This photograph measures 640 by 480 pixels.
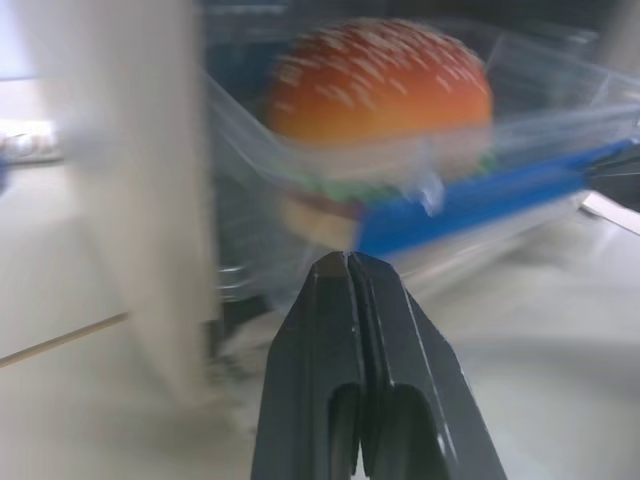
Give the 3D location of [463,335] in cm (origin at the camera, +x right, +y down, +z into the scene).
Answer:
(7.1, 4.6, 19.3)

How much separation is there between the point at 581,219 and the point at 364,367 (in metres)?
0.30

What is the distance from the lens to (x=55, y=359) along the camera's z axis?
0.17 meters

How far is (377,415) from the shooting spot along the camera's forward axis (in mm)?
60

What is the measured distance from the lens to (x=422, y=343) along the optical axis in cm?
6.4

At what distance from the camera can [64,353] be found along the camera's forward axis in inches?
6.84

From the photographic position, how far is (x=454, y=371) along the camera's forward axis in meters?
0.06

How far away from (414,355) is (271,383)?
0.074ft

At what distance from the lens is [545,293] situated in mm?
221

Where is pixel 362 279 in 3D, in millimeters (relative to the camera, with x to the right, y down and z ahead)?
(8, 7, 76)

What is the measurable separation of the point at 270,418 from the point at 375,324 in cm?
2.2

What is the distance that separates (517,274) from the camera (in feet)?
0.77

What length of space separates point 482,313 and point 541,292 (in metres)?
0.04

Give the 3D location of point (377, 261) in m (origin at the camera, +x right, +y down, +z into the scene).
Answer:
(0.012, 0.004, 0.082)

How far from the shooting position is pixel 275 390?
0.192ft

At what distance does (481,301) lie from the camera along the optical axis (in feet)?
0.70

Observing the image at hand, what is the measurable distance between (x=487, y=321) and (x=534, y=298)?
0.04m
